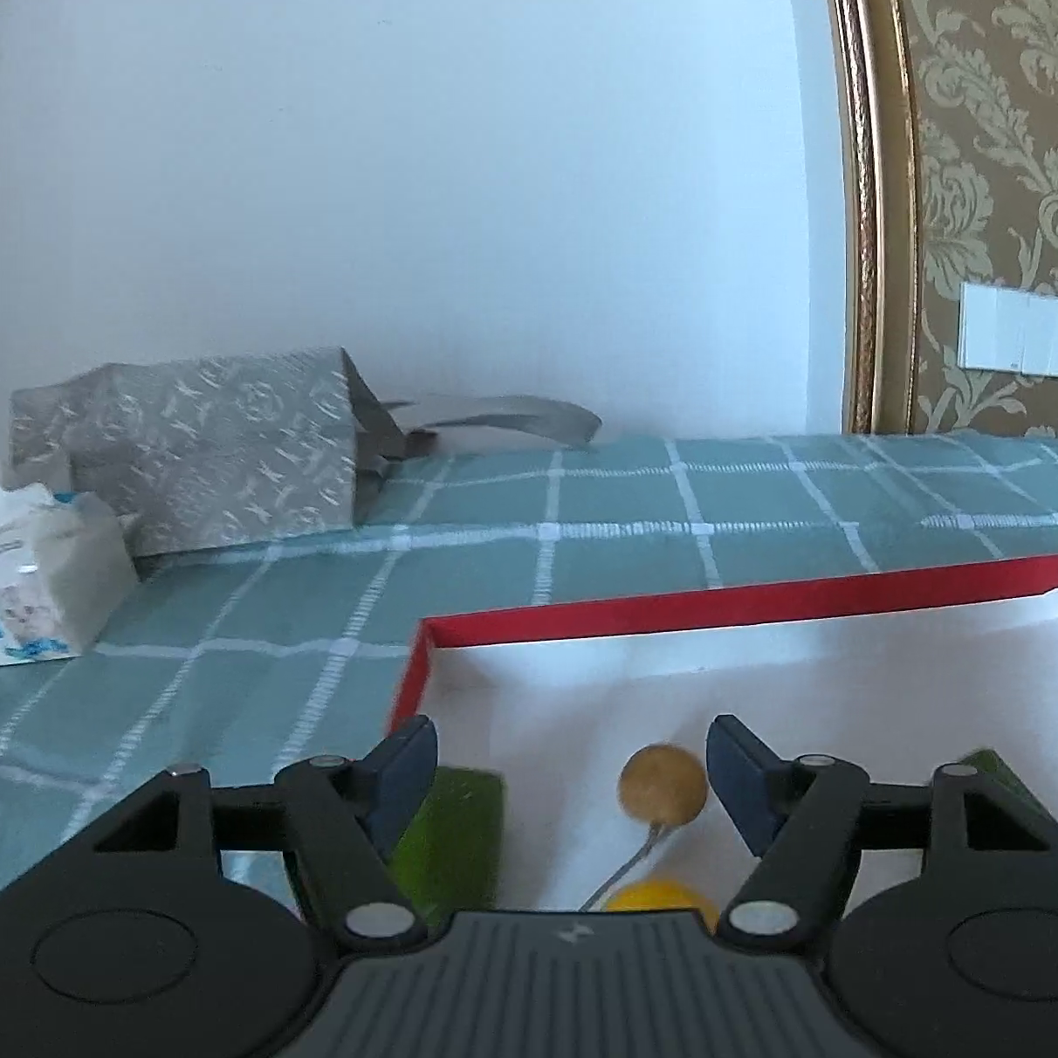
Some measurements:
The small round brown fruit at pixel [664, 788] — how wide is it in reality?
Answer: About 2.7 cm
which one closer to camera, the yellow fruit at pixel [655, 894] or the tissue box at pixel [34, 591]?
Answer: The yellow fruit
distance camera the small round brown fruit at pixel [664, 788]
Answer: About 18.7 cm
